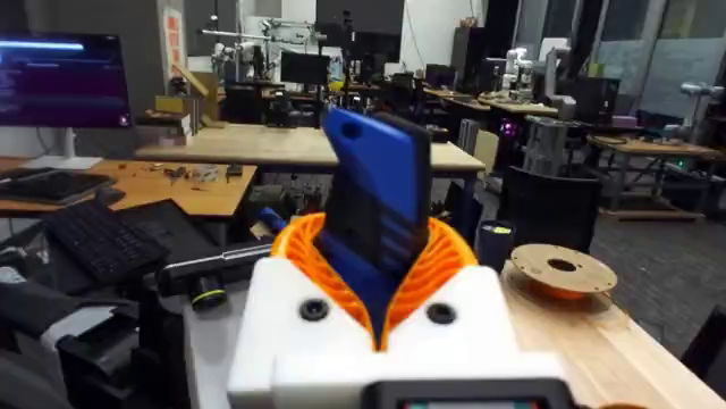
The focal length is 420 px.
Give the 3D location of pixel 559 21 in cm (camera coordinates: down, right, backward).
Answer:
(-240.4, 259.9, -561.0)

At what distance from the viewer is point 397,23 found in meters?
6.06

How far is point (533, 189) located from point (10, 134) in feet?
7.81

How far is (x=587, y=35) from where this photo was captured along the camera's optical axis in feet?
17.68

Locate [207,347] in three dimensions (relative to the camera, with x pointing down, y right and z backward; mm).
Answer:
(87, -94, -242)

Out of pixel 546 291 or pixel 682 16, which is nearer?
pixel 546 291

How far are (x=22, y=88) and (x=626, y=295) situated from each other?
3.24m

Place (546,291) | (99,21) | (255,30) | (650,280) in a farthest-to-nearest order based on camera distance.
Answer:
(255,30), (99,21), (650,280), (546,291)

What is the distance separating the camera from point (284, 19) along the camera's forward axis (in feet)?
18.52

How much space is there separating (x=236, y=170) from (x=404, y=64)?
4.88m

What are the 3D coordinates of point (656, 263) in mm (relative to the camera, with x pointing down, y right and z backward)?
(457, 2037, -2924)

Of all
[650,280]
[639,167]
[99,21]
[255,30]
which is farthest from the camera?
[255,30]

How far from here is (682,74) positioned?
4.47 metres

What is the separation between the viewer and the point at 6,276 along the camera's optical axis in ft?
1.37

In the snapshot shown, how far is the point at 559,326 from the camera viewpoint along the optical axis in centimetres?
73.7

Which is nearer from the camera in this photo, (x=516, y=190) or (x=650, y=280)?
(x=516, y=190)

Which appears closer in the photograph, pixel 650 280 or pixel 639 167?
pixel 650 280

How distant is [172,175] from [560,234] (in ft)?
5.69

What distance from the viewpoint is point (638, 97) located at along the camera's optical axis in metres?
4.93

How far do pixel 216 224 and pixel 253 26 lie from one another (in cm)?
495.9

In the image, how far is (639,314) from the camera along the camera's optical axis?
89.95 inches

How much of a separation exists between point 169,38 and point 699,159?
4814mm

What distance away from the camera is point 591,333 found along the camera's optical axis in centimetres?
72.1
